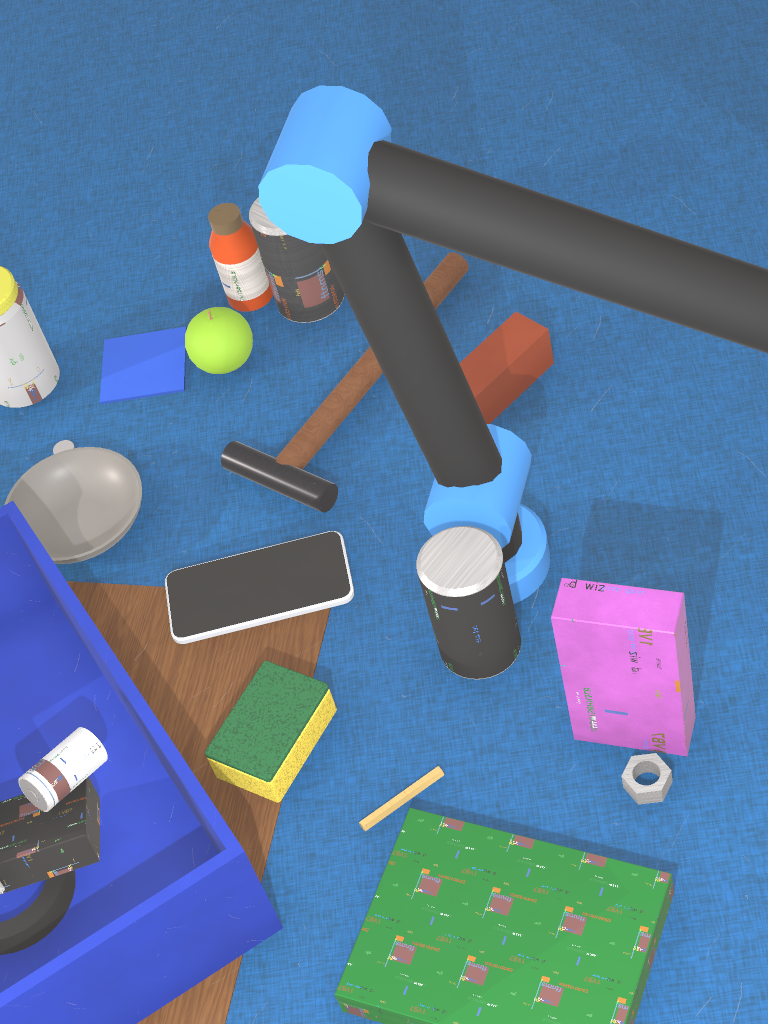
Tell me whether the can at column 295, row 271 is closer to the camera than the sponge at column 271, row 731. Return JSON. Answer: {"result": false}
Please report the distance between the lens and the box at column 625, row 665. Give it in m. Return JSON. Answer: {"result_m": 1.32}
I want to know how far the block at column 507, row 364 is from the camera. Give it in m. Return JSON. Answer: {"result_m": 1.62}
